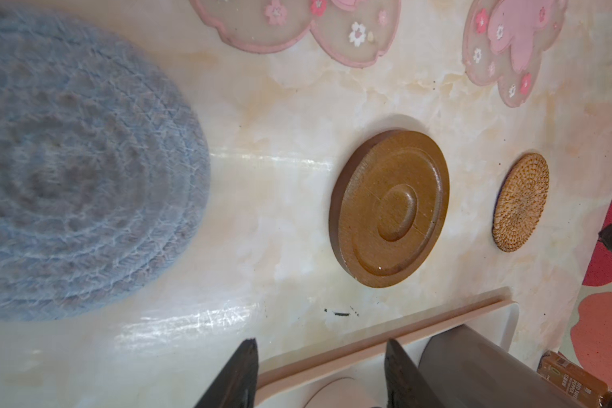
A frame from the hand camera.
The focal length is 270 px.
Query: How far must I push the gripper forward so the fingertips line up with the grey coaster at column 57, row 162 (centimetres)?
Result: 3.4
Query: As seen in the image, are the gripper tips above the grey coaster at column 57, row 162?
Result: no
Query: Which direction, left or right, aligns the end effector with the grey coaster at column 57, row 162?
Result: left
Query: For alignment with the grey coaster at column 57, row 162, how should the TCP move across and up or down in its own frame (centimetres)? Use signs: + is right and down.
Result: -9.6, -5.4
